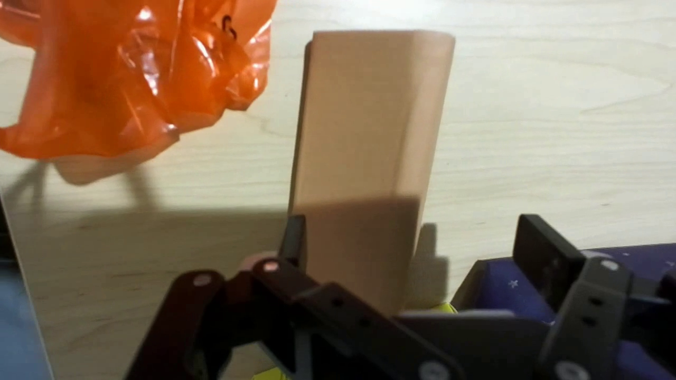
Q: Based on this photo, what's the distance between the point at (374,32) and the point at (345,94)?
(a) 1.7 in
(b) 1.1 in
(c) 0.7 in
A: b
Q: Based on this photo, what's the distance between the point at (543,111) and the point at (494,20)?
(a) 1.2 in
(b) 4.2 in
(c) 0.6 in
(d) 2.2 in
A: d
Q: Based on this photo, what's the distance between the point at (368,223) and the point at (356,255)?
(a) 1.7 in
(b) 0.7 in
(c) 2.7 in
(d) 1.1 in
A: b
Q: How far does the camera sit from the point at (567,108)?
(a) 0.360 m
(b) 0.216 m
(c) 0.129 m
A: b
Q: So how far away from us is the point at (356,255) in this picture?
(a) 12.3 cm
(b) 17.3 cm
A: b
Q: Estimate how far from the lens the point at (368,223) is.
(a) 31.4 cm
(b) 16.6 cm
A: b
